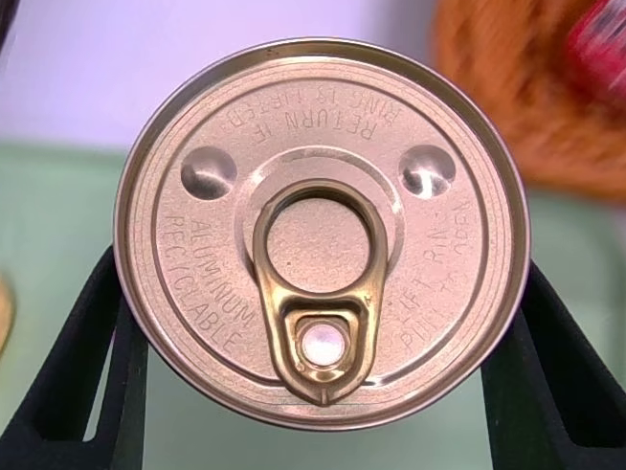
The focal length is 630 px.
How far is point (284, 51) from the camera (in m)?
0.120
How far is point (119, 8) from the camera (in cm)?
36.8
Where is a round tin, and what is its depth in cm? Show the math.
Position in the image: (321, 209)
Opposite edges: (322, 39), (322, 429)
Size in pixels = 429 − 39 = 390 px
Actual size ≈ 7.3 cm
Depth = focal length × actual size ÷ size in pixels = 630 × 7.3 ÷ 390 = 11.8 cm
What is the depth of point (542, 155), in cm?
22.1
